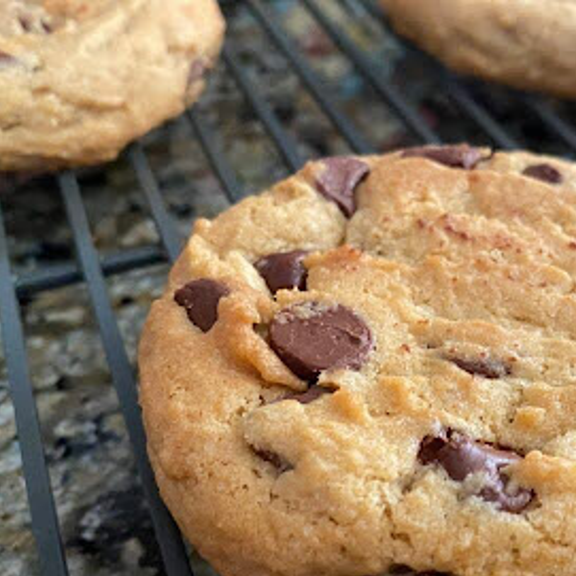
Estimate the camera's range to the chocolate chip cookie at (466,400). Measure in centimeters. A rough figure will do. Number only.
=> 18
